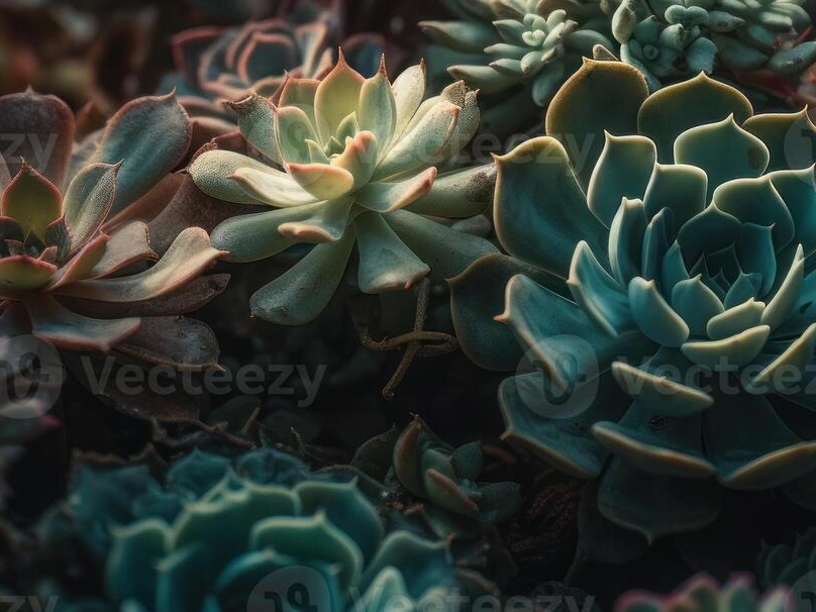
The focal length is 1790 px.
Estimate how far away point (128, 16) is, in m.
0.70
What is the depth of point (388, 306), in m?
0.53
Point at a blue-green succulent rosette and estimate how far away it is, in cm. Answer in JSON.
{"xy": [713, 306], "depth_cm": 47.2}
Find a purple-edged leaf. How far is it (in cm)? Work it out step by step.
Position in the image: (156, 276)
Endpoints: (61, 293), (221, 250)
Apparent size = √((221 - 61)² + (293 - 250)²) = 166 px
Real size ≈ 4.6 cm
Depth = focal length · real size / apparent size = 1790 · 4.6 / 166 = 49.6 cm
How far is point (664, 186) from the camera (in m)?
0.49
